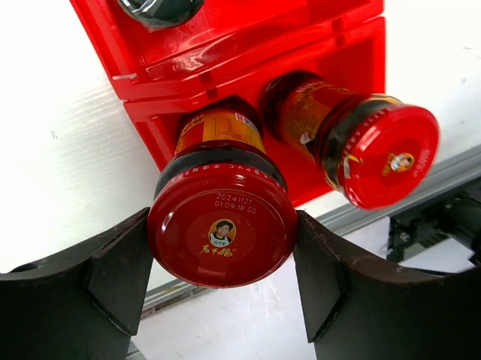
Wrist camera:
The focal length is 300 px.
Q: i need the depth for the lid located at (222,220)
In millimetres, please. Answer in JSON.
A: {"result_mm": 121}
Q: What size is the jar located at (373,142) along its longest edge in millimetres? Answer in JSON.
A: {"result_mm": 132}
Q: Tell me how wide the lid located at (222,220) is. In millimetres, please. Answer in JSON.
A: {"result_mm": 63}
